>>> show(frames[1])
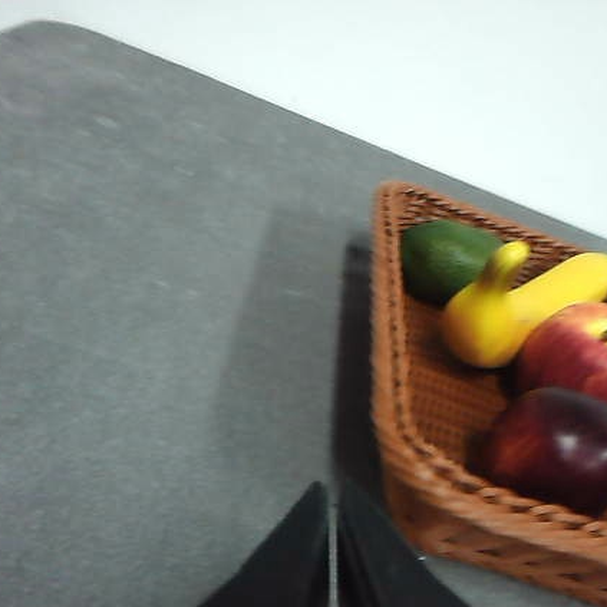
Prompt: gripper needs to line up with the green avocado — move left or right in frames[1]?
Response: Right.

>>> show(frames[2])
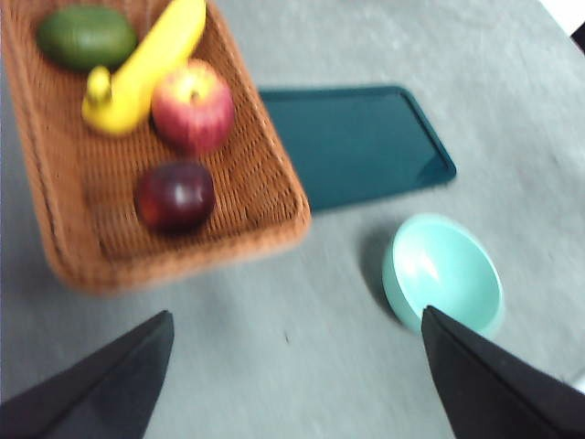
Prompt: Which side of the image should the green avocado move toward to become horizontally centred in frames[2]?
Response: Right.

